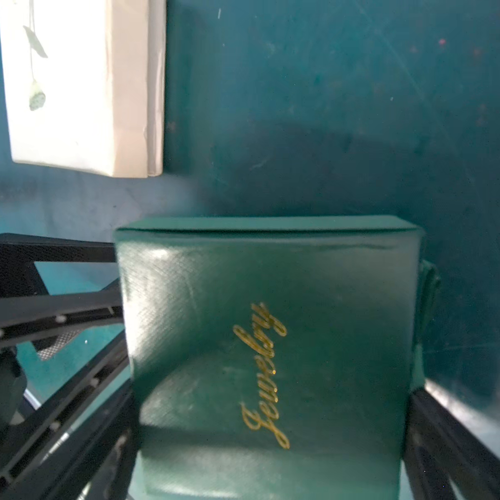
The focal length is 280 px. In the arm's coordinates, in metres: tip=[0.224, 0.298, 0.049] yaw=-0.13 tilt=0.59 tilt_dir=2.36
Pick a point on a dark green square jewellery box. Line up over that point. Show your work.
Dark green square jewellery box: pixel (269, 309)
Spot straight below the gripper: (276, 403)
Gap right in the image ≈ 0.005 m (as if seen from straight overhead; perspective puts the point's pixel left of the landing spot)
Gap up in the image ≈ 0.035 m
Image right, in the arm's axes = (cos(yaw), sin(yaw)) = (cos(-0.13), sin(-0.13)) = (0.992, -0.130)
Image up, in the arm's axes = (-sin(yaw), cos(yaw)) = (0.130, 0.992)
Move = gap right * image right + gap up * image up = 0.005 * (0.992, -0.130) + 0.035 * (0.130, 0.992) = (0.010, 0.034) m
Target = tip + move = (0.224, 0.298) + (0.010, 0.034) = (0.234, 0.332) m
Distance to move = sqrt(0.010^2 + 0.034^2) = 0.035 m
Lined up already (within 0.02 m)? 0.035 >= 0.02, so no
